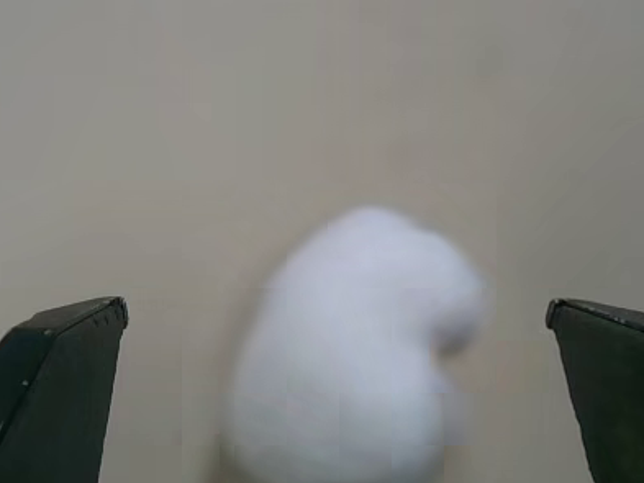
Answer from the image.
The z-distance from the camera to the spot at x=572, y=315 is 10 centimetres.
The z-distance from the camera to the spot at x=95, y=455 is 8 centimetres.
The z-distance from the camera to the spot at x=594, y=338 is 9 centimetres.
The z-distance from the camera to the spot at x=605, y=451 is 9 centimetres.
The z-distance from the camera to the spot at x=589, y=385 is 9 centimetres.
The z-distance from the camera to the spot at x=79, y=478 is 8 centimetres.
